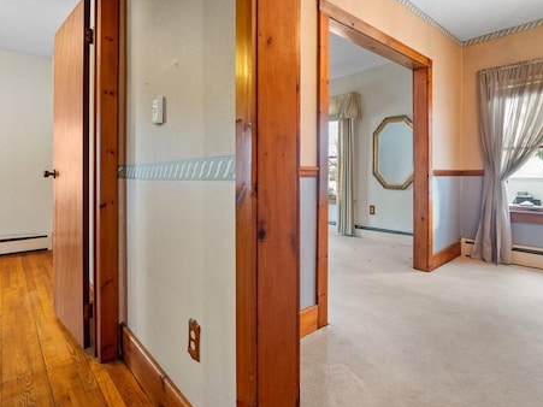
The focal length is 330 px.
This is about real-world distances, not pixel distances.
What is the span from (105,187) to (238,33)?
3.75 ft

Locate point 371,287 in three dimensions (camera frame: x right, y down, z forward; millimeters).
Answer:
(826, 683, 2672)

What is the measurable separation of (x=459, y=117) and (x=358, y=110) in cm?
156

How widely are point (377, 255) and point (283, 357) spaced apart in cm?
304

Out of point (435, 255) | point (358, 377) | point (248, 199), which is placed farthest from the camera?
point (435, 255)

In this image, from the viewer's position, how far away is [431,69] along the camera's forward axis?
295 cm

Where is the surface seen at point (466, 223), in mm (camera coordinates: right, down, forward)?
(2154, 218, 3471)

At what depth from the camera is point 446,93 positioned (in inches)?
126

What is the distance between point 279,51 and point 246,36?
86 millimetres

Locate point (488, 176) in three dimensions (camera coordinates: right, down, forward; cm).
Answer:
(222, -28, 319)

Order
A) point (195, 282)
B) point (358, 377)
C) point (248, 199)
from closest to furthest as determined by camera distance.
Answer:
point (248, 199), point (195, 282), point (358, 377)

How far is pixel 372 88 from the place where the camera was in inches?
179

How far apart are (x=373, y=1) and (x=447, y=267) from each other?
95.7 inches

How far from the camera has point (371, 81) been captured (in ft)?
14.9

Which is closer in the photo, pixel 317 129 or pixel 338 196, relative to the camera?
pixel 317 129

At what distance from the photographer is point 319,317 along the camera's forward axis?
6.62ft

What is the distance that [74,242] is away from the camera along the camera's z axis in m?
1.96

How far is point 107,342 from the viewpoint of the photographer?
1.71m

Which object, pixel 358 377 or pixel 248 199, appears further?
pixel 358 377

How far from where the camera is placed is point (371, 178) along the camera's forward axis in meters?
4.67

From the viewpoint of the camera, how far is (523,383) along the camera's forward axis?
135cm

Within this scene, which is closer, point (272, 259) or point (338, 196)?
point (272, 259)

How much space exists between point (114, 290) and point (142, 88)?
3.18ft
